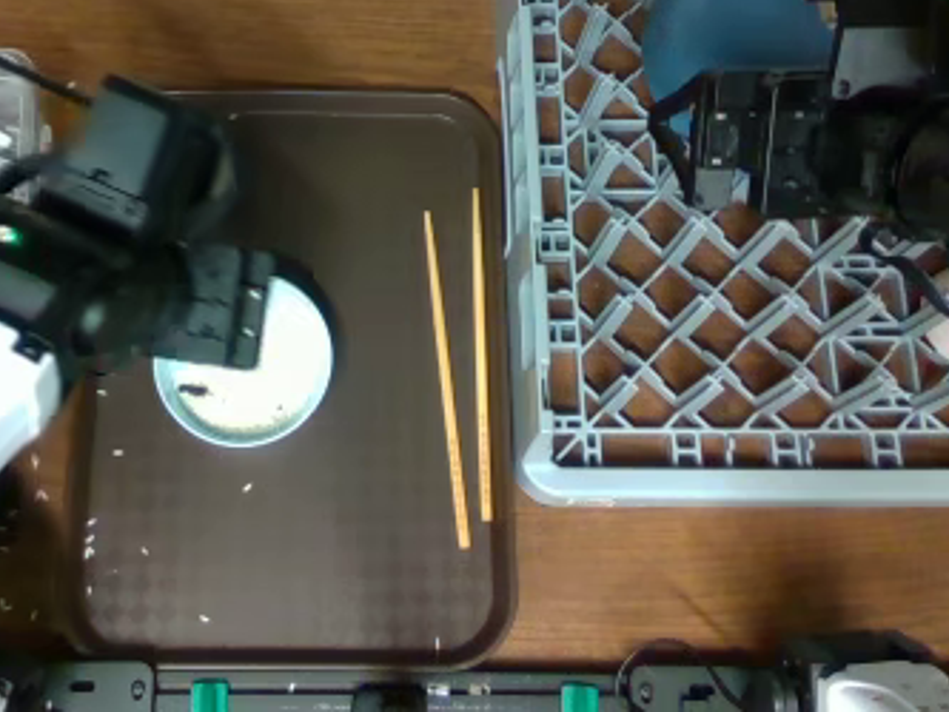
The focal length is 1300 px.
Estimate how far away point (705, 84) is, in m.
0.596
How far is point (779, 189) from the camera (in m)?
0.589
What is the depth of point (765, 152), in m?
0.583
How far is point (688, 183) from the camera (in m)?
0.612
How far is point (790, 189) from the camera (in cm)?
59.1
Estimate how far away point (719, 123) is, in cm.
59.7
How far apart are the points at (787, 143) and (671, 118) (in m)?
0.084
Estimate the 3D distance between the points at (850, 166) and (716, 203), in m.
0.068
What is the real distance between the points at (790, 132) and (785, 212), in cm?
3.7
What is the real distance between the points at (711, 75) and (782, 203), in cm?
6.7
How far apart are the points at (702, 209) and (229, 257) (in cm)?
24.0
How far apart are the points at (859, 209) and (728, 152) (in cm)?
6.2
